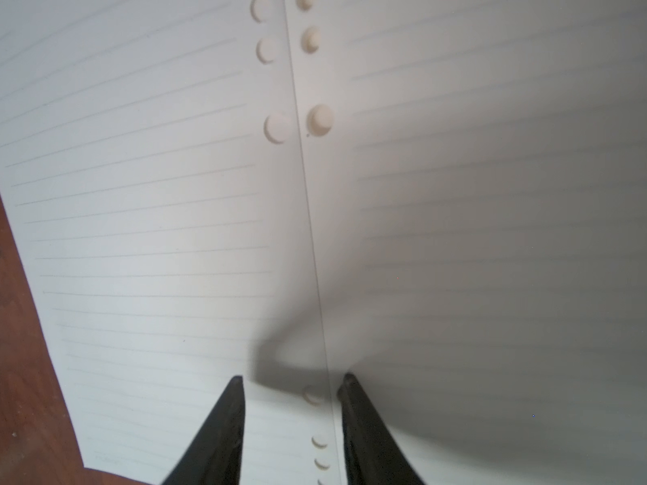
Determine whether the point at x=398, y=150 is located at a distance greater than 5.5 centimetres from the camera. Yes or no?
Yes.
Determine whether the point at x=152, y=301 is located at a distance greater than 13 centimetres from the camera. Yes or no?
No.
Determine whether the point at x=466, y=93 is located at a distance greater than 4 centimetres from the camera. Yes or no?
Yes.
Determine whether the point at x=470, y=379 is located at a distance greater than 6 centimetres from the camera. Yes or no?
Yes.
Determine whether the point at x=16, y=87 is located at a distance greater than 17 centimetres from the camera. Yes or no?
No.
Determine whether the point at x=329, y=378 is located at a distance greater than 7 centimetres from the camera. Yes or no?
Yes.
